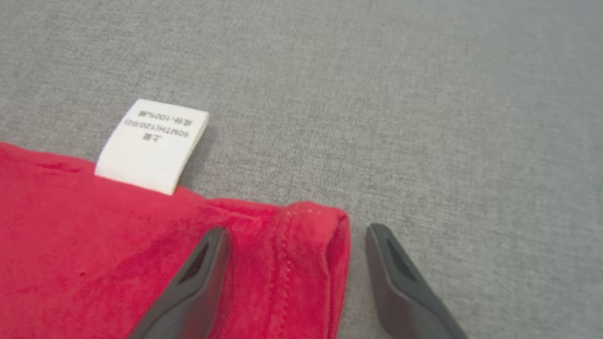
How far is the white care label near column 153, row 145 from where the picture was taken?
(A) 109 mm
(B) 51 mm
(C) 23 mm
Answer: (A) 109 mm
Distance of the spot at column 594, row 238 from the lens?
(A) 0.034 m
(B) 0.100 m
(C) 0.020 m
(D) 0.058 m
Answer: (B) 0.100 m
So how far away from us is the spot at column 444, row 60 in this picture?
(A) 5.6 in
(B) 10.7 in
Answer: (A) 5.6 in
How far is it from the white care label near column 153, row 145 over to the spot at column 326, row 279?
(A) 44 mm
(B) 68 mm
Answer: (B) 68 mm
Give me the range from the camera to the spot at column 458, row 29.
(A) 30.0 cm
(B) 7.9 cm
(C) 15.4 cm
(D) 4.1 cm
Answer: (C) 15.4 cm
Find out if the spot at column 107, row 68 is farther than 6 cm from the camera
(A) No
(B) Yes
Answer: (B) Yes
